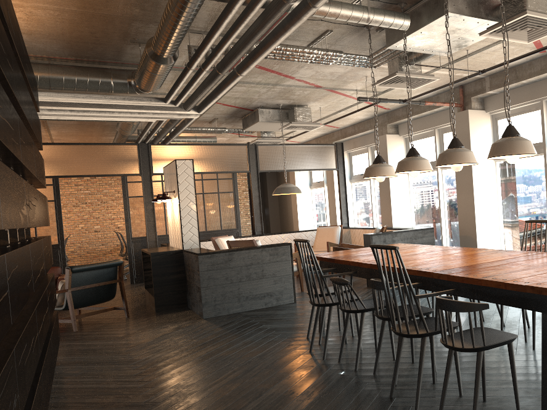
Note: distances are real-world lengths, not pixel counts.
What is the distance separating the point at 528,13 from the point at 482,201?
4435mm

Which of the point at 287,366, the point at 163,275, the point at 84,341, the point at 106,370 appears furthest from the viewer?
the point at 163,275

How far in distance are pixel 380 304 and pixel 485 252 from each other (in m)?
1.21

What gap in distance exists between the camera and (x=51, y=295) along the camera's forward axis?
5401 mm

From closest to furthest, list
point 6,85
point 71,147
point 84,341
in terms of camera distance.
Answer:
point 6,85 → point 84,341 → point 71,147

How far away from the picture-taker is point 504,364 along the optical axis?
3.53 metres

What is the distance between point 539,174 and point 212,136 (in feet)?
24.2

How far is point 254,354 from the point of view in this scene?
498 cm

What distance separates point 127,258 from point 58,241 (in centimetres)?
164

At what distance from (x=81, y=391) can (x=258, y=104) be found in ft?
18.8

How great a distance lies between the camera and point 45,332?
4.28 m

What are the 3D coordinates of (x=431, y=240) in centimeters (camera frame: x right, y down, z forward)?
(248, 58, 805)

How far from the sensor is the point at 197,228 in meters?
8.24

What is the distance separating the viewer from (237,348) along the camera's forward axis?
5312 millimetres

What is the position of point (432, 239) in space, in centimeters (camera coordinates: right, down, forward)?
(249, 56, 805)

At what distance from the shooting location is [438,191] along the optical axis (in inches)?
367

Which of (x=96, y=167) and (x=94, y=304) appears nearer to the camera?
(x=94, y=304)

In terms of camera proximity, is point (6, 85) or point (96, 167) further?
point (96, 167)

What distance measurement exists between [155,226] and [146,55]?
19.3 feet

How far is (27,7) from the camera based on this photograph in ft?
16.9

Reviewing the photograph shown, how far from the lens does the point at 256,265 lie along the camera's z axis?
285 inches

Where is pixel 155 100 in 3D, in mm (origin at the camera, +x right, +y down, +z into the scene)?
(-1363, -1290, 7209)
